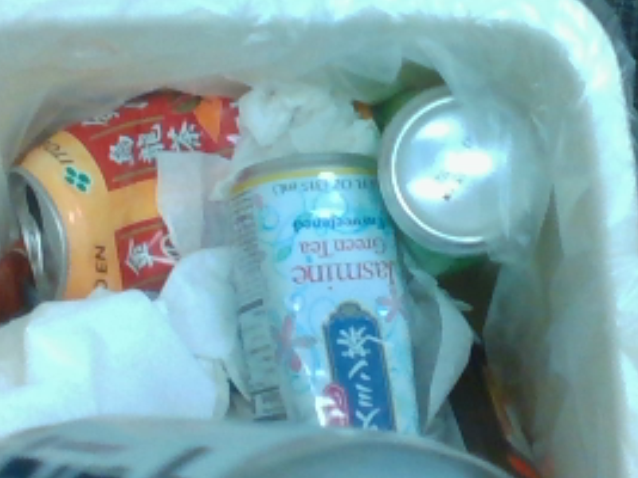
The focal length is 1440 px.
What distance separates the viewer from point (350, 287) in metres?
0.650

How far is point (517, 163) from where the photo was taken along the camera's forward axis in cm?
63.7

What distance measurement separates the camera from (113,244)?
69.0 centimetres

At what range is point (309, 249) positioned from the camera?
65.1 centimetres

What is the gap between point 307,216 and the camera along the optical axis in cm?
65.6
